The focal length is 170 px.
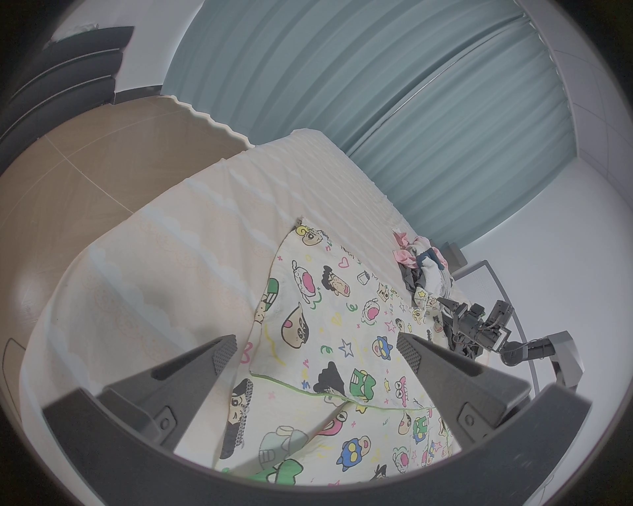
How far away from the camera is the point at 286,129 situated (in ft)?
3.523

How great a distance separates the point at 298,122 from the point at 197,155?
2.346 ft

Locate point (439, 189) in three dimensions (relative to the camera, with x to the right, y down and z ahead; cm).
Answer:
(106.4, -54.3, 122.2)

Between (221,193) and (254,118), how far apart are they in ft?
4.154

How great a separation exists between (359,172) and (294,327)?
1.012 meters

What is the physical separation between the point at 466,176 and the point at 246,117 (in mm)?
1838

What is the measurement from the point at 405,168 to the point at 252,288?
1.434 meters

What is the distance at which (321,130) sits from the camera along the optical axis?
1.059 meters

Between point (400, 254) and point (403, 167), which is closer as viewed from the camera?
point (400, 254)

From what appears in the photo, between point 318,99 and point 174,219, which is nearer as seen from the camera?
point 174,219

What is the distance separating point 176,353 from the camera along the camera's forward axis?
0.097 metres

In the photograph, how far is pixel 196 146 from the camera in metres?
0.812

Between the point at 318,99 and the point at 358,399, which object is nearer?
the point at 358,399

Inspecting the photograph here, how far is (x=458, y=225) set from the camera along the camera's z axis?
1.437m

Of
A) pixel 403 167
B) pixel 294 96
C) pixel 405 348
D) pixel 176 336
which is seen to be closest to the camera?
pixel 405 348

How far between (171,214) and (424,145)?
1495mm

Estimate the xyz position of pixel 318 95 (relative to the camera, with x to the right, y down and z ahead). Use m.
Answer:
(0.015, -1.054, 0.888)

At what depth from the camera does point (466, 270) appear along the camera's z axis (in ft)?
4.834

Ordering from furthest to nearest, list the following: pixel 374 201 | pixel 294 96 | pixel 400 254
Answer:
pixel 294 96 → pixel 374 201 → pixel 400 254

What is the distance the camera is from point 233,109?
974 mm

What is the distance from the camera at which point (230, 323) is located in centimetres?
13.9

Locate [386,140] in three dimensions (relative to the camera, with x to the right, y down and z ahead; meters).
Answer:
(0.508, -0.807, 1.043)

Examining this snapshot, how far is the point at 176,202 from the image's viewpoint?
16.4cm
